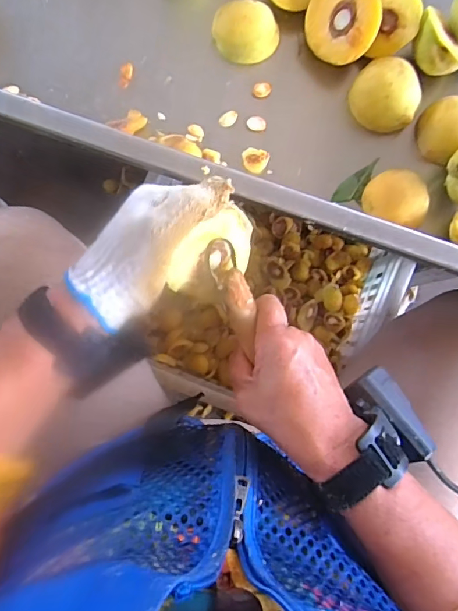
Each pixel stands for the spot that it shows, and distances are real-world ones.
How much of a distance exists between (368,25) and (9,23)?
1.111 ft

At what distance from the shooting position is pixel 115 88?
1.434 feet

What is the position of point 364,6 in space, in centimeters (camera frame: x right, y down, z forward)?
(12.2, -26.9, 40.7)

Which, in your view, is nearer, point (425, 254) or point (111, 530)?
point (111, 530)

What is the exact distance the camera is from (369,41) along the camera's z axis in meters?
0.414

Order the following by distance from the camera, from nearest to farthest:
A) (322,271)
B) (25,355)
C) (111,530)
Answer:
(111,530)
(25,355)
(322,271)

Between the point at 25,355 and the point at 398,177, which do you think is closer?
the point at 25,355

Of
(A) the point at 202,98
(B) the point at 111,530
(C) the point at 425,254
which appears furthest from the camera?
(A) the point at 202,98

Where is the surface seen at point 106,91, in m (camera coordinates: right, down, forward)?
(-0.118, -0.207, 0.436)

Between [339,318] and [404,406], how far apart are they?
330 mm

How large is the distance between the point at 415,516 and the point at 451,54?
39.2cm

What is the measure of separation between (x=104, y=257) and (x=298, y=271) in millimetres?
431

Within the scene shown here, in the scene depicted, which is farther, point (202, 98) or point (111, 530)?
point (202, 98)

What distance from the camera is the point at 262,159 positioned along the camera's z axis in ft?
1.408

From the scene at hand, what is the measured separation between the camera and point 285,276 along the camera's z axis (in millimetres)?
659

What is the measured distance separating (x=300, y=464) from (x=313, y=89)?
0.363 meters

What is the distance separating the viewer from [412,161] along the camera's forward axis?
0.451 m

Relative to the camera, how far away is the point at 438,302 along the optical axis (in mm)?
461

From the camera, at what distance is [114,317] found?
0.297 m

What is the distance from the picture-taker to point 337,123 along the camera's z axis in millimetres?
456

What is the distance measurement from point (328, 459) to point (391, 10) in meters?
0.405

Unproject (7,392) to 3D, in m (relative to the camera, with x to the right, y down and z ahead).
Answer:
(-0.136, 0.054, 0.274)

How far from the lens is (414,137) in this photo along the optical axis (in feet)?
1.469
